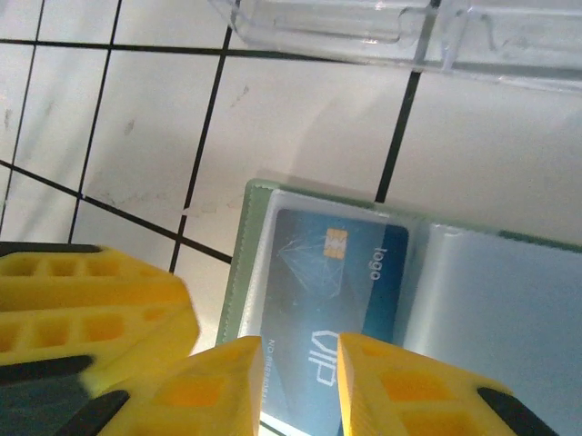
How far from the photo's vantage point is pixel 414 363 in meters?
0.07

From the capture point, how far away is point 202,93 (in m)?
0.19

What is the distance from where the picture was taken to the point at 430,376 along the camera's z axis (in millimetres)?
68

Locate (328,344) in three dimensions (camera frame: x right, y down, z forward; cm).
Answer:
(1.5, 4.7, 13.7)

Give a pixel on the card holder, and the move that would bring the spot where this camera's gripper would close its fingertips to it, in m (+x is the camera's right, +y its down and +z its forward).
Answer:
(482, 318), offset (0.058, -0.004, 0.019)

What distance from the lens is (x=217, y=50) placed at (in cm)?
18.5

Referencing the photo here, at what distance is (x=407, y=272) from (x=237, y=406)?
8.3cm

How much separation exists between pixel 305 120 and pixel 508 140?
0.08 metres

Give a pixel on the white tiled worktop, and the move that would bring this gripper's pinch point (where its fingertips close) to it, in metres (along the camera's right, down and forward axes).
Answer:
(300, 118), offset (0.002, -0.080, 0.066)

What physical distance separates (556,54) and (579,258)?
0.07 metres

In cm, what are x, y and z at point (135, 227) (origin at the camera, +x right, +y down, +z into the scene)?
(-9.2, 0.3, 21.1)

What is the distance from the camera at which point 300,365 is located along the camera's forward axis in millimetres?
143

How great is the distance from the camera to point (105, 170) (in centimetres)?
22.7

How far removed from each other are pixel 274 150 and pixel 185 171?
5.6cm

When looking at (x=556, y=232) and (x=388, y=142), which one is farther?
(x=388, y=142)

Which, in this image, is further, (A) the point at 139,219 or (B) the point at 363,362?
(A) the point at 139,219

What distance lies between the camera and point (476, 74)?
0.12 metres

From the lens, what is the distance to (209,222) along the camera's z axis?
0.599ft

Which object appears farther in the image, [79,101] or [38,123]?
[38,123]
